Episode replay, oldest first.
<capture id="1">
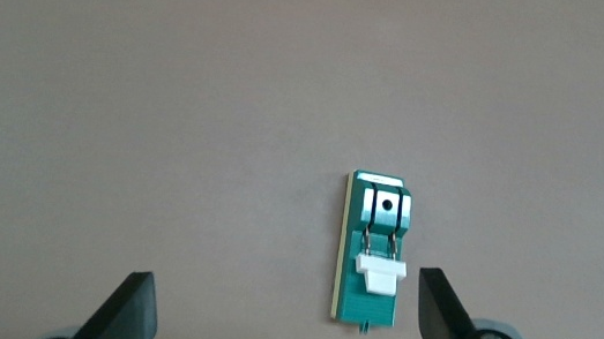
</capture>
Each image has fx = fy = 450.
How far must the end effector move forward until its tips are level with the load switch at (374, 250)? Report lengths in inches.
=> 7.0 in.
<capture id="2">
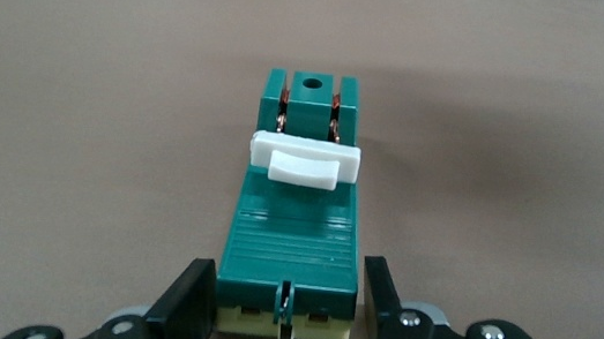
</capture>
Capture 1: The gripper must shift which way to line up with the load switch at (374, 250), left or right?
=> Right.
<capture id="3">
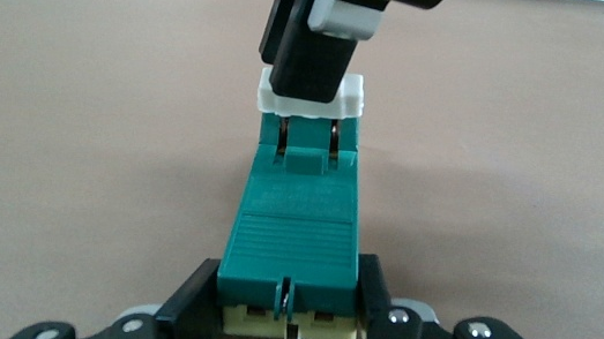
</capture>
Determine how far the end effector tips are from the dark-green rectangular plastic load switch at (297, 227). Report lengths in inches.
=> 1.2 in.
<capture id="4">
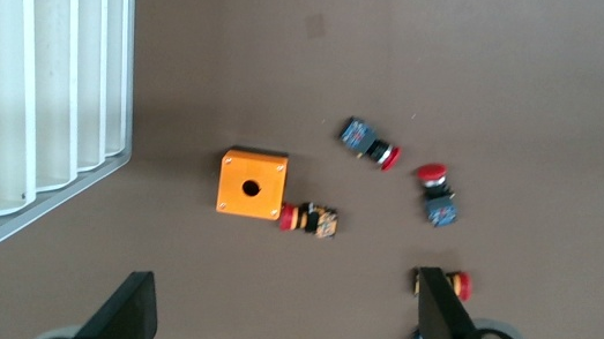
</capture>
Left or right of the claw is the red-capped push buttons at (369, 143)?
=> Right.
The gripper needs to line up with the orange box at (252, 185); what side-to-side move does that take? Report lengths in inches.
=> Left: 2.8 in.
